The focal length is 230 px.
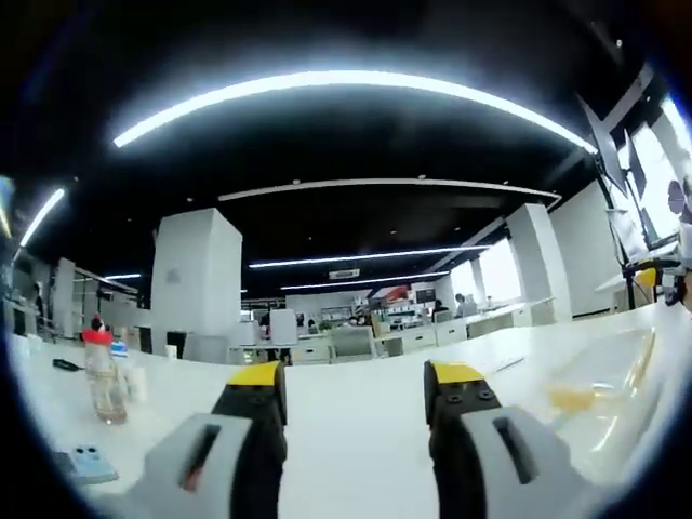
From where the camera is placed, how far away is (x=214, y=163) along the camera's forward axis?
2288mm

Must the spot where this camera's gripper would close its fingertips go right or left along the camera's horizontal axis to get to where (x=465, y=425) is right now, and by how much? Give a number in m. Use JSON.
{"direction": "right", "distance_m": 0.040}

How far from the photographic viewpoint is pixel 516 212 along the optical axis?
3948 mm

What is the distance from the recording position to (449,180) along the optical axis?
3114mm

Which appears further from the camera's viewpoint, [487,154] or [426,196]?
[426,196]

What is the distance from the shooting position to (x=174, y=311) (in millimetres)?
2294

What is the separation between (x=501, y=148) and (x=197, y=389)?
3843 millimetres

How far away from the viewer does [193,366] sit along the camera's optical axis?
711mm

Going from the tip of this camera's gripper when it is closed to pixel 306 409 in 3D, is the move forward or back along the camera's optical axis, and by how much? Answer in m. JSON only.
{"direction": "forward", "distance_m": 0.224}

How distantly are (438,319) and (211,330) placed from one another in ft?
13.740

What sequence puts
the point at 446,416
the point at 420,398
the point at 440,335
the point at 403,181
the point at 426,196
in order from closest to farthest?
the point at 446,416 < the point at 420,398 < the point at 440,335 < the point at 403,181 < the point at 426,196

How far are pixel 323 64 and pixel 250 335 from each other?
9.399ft

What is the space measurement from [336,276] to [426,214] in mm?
2410

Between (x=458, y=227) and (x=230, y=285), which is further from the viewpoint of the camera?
(x=458, y=227)

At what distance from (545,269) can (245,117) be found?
5235 mm

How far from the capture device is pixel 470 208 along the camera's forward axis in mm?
3980

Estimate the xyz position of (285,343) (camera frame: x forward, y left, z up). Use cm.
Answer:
(235.2, 73.6, -94.3)

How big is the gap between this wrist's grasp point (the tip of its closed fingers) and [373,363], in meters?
0.751

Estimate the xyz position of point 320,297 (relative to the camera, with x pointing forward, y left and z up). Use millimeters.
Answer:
(5077, 710, -884)

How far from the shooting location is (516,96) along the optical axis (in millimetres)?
1481

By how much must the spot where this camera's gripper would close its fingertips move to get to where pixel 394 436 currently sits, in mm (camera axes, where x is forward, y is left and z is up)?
(95, -55, -172)

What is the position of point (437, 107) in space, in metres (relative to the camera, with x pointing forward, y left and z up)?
(1.988, -0.938, 1.661)

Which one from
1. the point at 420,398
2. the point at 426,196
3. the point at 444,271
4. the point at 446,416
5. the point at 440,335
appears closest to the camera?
the point at 446,416

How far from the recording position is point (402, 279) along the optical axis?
17.395ft

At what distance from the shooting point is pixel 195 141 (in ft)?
6.148

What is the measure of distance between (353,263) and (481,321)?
10.182 ft
